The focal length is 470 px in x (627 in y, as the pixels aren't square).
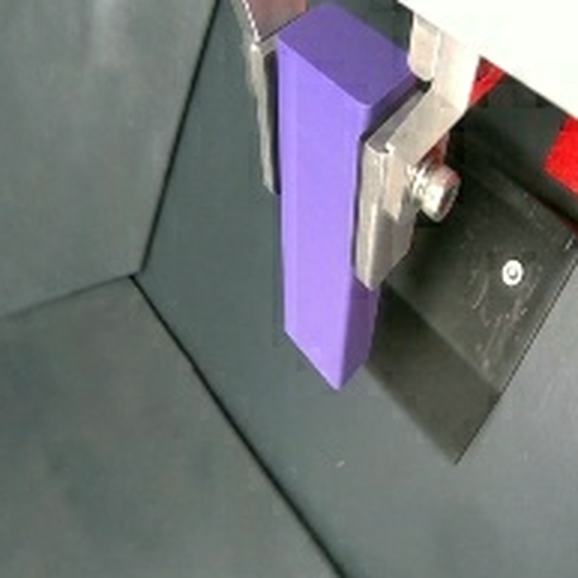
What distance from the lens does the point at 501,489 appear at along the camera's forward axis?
0.26m

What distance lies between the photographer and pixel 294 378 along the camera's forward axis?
343 millimetres

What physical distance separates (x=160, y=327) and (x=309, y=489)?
17.6 cm

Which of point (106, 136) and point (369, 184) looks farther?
point (106, 136)

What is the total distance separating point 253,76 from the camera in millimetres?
131

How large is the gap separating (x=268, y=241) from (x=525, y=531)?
0.720 ft

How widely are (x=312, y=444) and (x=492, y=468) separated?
126 millimetres

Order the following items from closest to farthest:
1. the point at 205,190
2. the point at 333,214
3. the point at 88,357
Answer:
the point at 333,214
the point at 205,190
the point at 88,357

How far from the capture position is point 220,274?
1.262 ft

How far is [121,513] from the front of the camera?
14.19 inches

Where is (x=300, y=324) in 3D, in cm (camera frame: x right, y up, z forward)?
(0.5, -1.1, 18.4)

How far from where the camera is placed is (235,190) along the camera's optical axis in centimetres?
36.8

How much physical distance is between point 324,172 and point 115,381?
333 millimetres

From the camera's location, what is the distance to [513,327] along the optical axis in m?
0.24

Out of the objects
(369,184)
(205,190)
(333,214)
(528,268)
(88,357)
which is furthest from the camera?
(88,357)

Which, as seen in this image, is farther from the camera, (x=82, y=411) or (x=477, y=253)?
(x=82, y=411)

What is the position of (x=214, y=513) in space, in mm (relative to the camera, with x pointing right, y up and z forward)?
(-56, -126, 349)

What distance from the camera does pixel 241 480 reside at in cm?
35.5

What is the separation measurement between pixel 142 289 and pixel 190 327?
2.83 inches

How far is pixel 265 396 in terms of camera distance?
363 millimetres

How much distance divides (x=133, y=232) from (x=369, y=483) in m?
0.26

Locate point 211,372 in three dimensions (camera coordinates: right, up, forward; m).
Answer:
(-0.065, -0.053, 0.399)

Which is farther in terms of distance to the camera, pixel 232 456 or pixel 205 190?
pixel 205 190
